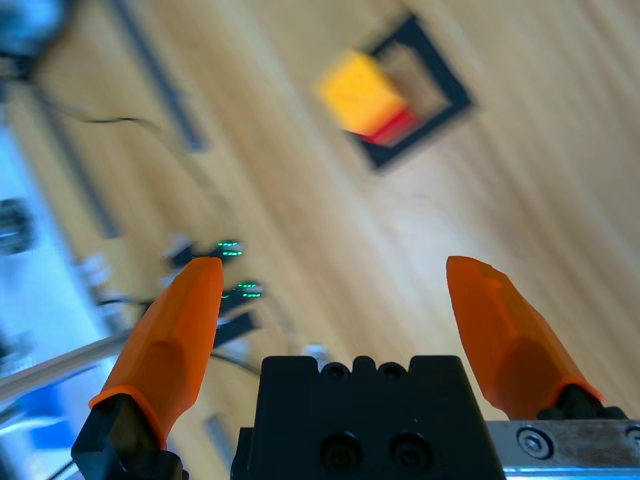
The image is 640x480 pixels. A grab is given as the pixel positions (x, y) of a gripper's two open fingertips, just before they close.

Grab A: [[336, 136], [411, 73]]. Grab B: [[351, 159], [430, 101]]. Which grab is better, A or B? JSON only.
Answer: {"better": "A", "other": "slips"}

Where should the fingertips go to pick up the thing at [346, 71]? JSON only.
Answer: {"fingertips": [[336, 125], [398, 71]]}

